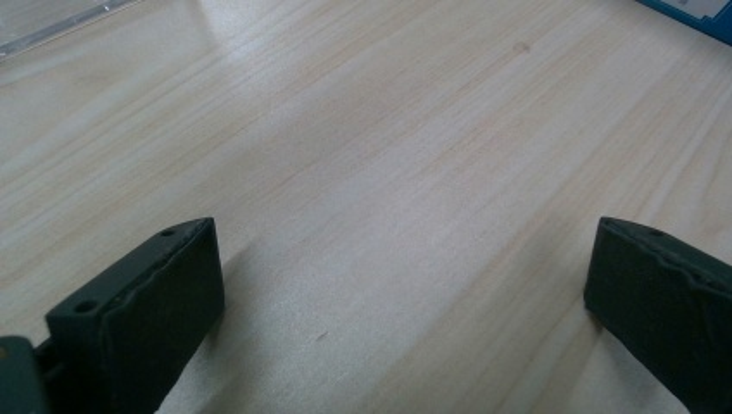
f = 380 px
- Say whether the point at 147,316 is located less than 0.09m from the camera that shot this. (yes/no)
- yes
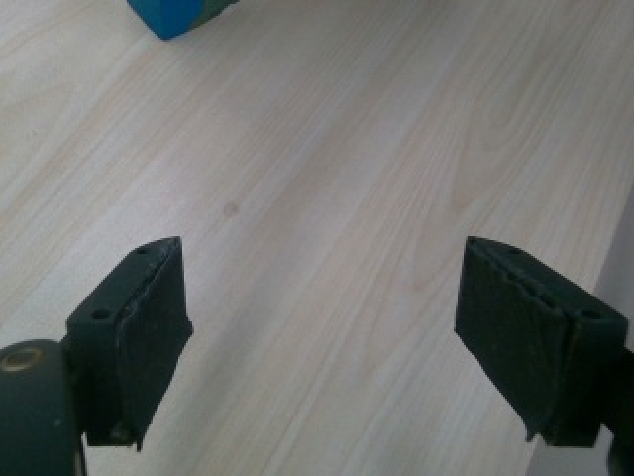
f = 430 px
- Say whether the point at 220,401 is located less than 0.2m from the camera that shot this. (yes/no)
- yes
